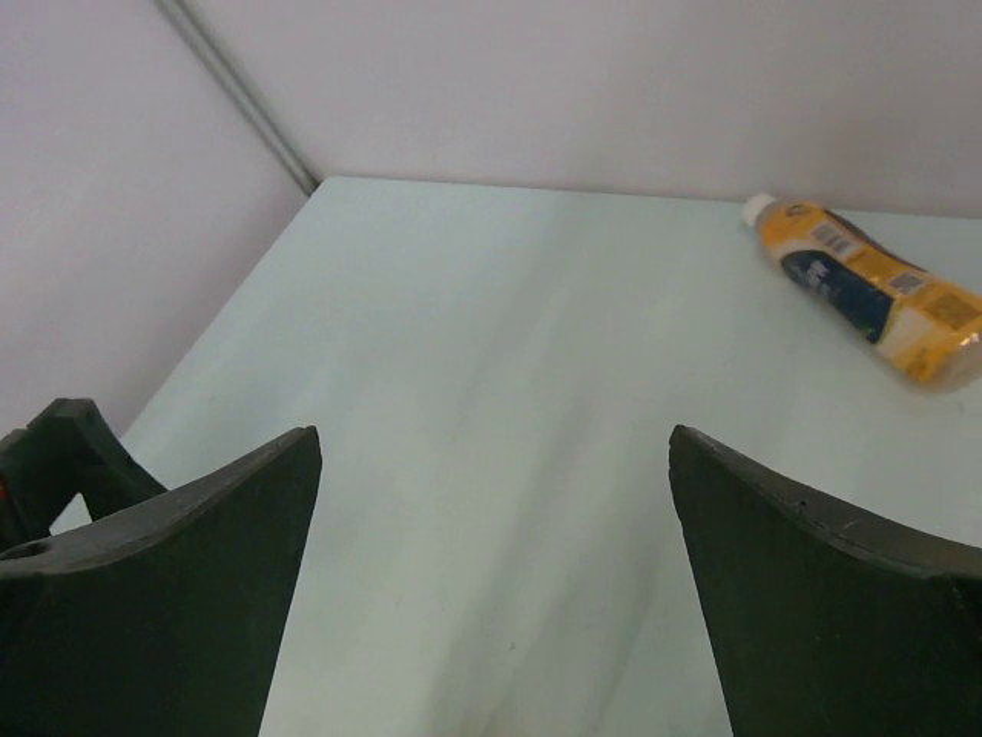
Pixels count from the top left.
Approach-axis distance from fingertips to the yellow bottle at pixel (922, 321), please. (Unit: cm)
19.0 cm
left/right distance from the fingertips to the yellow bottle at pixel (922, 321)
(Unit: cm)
28.0 cm to the right
